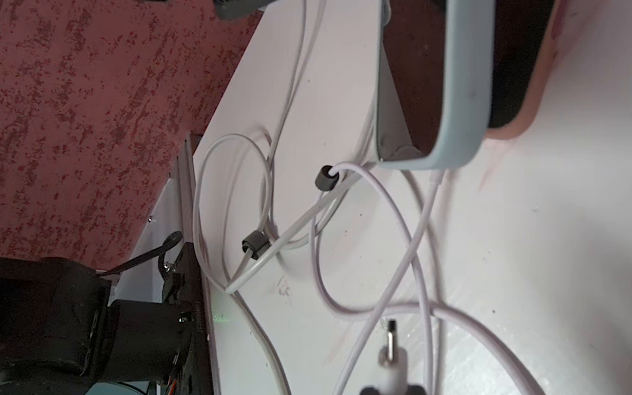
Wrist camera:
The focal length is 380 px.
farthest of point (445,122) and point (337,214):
point (337,214)
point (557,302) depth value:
4.8 inches
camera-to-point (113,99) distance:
22.7 inches
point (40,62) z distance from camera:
20.9 inches
